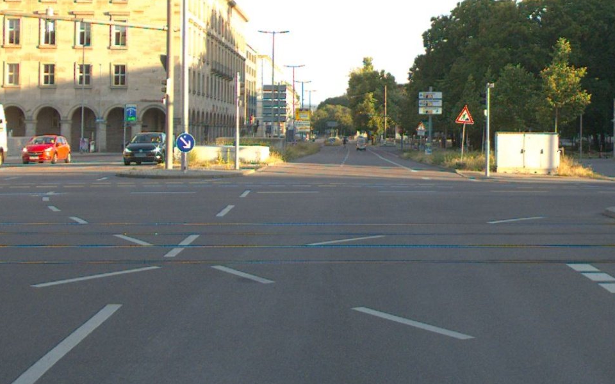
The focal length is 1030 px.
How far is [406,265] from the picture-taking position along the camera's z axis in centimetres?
1104

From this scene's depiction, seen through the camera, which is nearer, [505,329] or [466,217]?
[505,329]

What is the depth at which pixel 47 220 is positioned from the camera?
17141 millimetres

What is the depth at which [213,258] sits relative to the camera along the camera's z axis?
1180 cm

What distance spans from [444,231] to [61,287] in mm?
6665

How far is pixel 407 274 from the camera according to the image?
1037 cm

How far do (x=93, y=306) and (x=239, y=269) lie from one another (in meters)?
2.43

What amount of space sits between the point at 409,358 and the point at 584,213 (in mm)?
12574

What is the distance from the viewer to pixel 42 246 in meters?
13.0

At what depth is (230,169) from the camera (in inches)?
1494

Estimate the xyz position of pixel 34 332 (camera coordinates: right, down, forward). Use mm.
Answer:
(-1944, 948, 7626)

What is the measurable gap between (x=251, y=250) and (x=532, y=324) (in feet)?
17.4

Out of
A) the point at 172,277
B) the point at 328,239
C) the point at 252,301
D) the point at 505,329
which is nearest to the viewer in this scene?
the point at 505,329

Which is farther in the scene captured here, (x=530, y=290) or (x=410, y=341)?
(x=530, y=290)

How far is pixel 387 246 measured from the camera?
1296 centimetres

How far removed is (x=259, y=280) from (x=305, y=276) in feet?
1.46

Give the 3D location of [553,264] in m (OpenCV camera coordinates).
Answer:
(2.66, 0.75, 11.13)

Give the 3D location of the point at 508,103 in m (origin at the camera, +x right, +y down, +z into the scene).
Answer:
(11.38, -4.78, 57.93)

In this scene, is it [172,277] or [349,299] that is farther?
[172,277]

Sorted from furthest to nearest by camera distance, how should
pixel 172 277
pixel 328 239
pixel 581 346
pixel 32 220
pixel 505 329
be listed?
pixel 32 220 → pixel 328 239 → pixel 172 277 → pixel 505 329 → pixel 581 346

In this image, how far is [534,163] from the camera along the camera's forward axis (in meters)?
45.2

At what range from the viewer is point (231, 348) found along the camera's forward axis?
23.5 feet

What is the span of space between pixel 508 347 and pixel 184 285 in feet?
12.5
